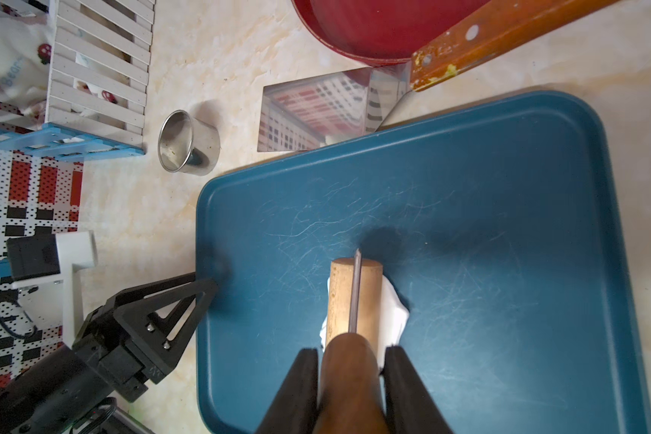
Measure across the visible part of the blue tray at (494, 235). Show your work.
True size ≈ 37.9 cm
Edge pixels: (197, 276), (627, 272)
Size in the image = √((627 - 197)² + (276 - 272)²) = 430 px
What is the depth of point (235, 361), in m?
0.276
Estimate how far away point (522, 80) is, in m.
0.179
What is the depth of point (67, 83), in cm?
33.7
